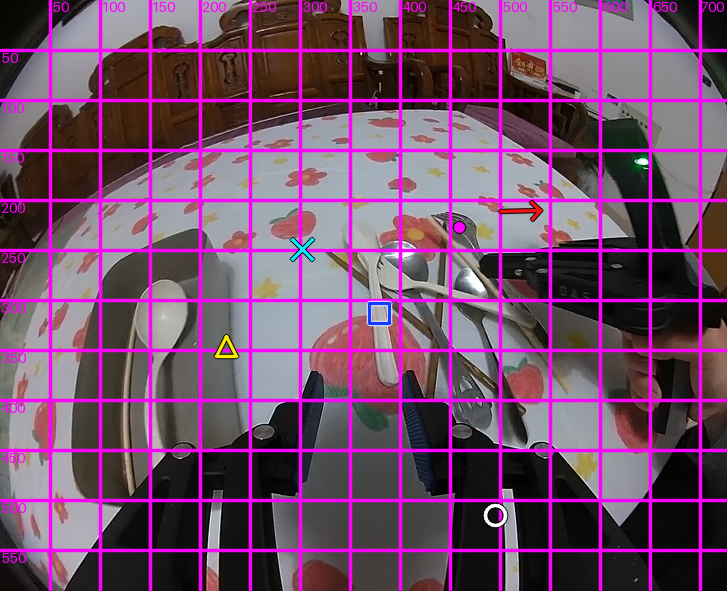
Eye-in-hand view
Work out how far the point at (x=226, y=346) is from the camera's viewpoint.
About 184 mm
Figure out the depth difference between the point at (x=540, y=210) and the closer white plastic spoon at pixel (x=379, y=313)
About 96 mm
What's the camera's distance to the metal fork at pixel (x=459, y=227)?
About 256 mm
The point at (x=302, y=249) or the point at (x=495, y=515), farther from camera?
The point at (x=302, y=249)
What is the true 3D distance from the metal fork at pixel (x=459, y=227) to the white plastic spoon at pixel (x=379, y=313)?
About 129 mm
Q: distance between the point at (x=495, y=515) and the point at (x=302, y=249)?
About 250 mm
